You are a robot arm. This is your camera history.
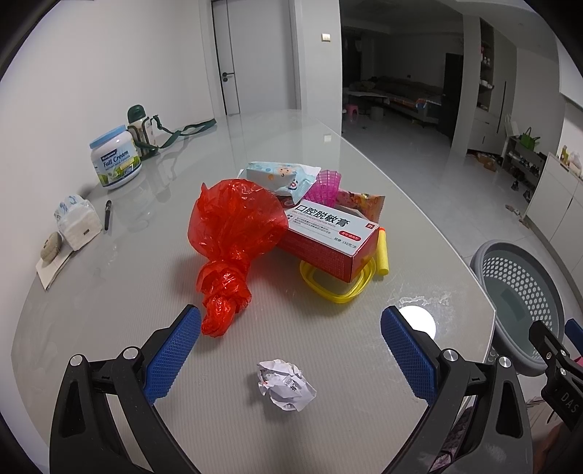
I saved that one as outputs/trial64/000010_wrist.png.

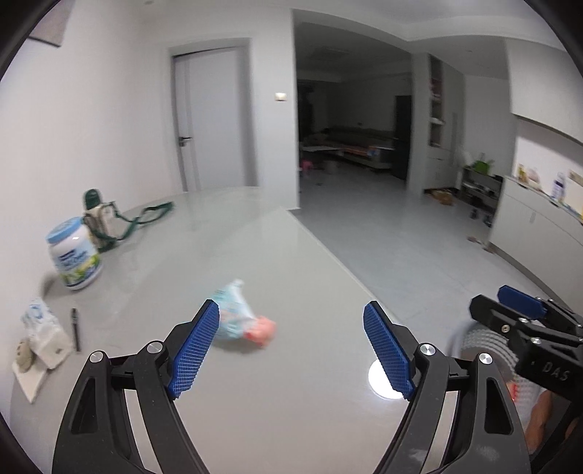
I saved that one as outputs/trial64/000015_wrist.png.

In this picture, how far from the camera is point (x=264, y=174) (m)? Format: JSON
{"answer_m": 2.212}
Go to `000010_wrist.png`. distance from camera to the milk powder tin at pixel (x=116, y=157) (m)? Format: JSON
{"answer_m": 0.430}
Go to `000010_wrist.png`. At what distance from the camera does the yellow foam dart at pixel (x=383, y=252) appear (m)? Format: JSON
{"answer_m": 0.244}
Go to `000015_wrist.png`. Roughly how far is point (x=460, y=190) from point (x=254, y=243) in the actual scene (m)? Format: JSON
{"answer_m": 4.138}
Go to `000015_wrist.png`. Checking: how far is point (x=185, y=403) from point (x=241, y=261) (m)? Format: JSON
{"answer_m": 0.320}
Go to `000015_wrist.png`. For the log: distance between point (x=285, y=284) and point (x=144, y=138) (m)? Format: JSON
{"answer_m": 1.809}
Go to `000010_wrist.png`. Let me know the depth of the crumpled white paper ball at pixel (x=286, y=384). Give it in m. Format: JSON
{"answer_m": 0.144}
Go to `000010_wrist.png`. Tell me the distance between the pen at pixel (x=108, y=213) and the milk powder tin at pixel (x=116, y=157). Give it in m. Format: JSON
{"answer_m": 0.187}
